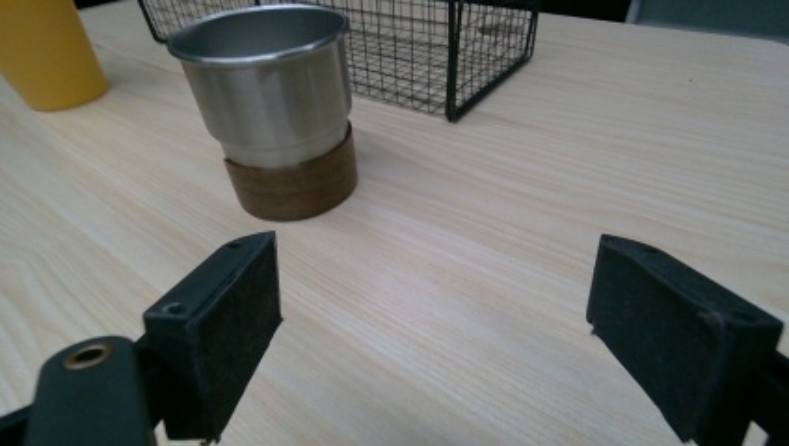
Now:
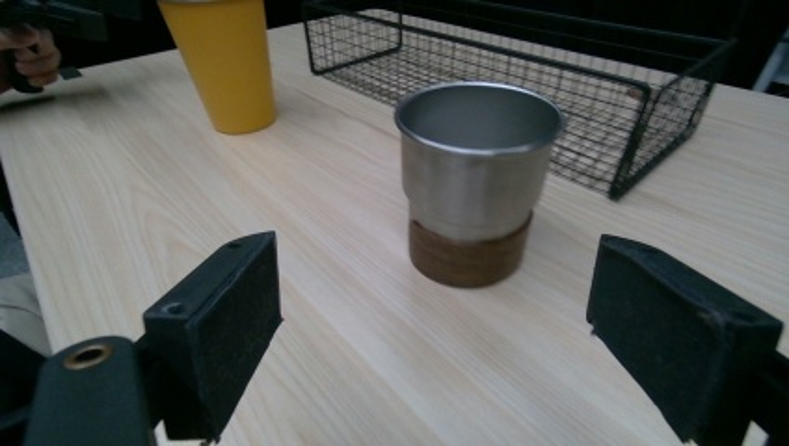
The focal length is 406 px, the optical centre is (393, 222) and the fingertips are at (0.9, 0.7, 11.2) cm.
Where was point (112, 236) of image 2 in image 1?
out of view
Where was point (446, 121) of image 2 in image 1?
[234, 43]
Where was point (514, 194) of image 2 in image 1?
[319, 101]
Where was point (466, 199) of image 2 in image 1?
[269, 119]
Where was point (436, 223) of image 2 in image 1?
[252, 156]
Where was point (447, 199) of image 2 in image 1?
[249, 124]
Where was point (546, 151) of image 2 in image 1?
[333, 47]
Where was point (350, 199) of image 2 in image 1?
[185, 158]
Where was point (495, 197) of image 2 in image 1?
[299, 109]
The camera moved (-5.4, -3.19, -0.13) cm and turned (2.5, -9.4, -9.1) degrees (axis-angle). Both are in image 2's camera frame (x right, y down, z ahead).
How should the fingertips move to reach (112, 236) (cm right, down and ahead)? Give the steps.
In image 1: out of view, so can't triangulate
Depth by eye ~ 25.7 cm
Right of the camera ~ -18.0 cm
Down from the camera ~ 0.9 cm
Offset = (right, down, depth) - fingertips = (-18.0, 0.9, 25.7) - (0.9, 0.7, 11.2) = (-18.9, 0.2, 14.5) cm
If I closed now, would that point be between the fingertips? no
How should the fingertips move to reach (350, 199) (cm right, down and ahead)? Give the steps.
In image 1: (185, 158)
Lens distortion: small
Corrected for the turn = (185, 158) rotated by (-2.5, 9.4, 9.1) degrees = (274, 155)
Parallax in x = 274 - 350 = -76 px
Pixels from centre = 274 - 393 = -119 px
Depth = (focal length * move right - pixels from centre * move ahead) / parallax = (406 * (-5.4) - (-119) * (-0.13)) / (-76) = (-2192.4 - 15.47) / (-76) = -2207.87 / (-76) = 29.1 cm
Right of the camera = (x - centre x) * depth / focal length = (350 - 393) * 29.1 / 406 = -3.1 cm
Down from the camera = (y - centre y) * depth / focal length = (199 - 222) * 29.1 / 406 = -1.6 cm
Offset = (right, down, depth) - fingertips = (-3.1, -1.6, 29.1) - (0.9, 0.7, 11.2) = (-4.0, -2.3, 17.9) cm
If I closed now, would that point be between the fingertips? no
